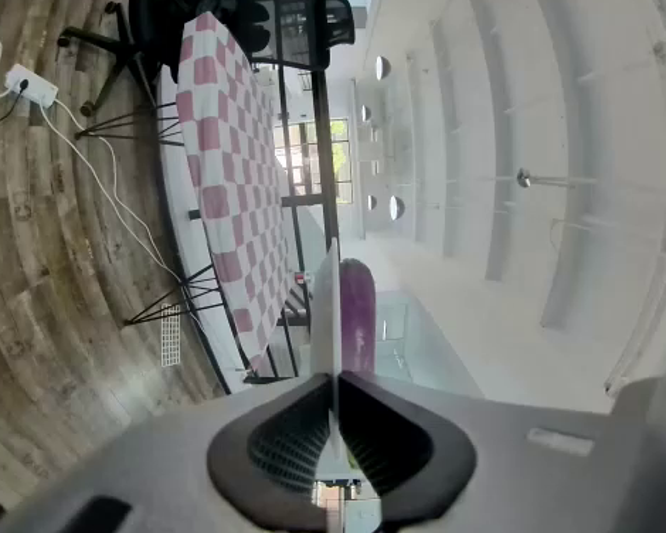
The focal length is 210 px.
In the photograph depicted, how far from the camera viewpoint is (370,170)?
20.911 feet

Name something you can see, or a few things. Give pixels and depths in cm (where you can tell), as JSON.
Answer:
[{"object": "plate", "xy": [325, 315]}, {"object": "table", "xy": [223, 167], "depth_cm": 51.2}, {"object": "eggplant", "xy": [359, 315]}]

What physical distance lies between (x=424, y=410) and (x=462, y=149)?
199.08 inches

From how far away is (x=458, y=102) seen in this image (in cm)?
337.3

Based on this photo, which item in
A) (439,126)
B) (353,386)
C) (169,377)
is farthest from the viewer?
(439,126)

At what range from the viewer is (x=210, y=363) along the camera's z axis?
1.460 meters

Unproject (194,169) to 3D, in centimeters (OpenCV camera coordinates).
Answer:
(-36.8, -26.4, 48.5)

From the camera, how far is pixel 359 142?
6.033 m

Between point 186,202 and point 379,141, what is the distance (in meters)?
6.206

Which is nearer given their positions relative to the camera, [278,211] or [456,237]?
[278,211]

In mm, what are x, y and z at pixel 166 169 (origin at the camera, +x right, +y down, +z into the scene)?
(-1031, -616, 1062)

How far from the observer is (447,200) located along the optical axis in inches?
178.12

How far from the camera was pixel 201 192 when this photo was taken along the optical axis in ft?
1.655

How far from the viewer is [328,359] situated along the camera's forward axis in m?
0.107

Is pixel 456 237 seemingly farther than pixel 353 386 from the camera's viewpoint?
Yes

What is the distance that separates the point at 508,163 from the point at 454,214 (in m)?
1.663

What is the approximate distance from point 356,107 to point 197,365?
23.313 feet

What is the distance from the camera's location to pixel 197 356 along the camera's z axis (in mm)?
1326
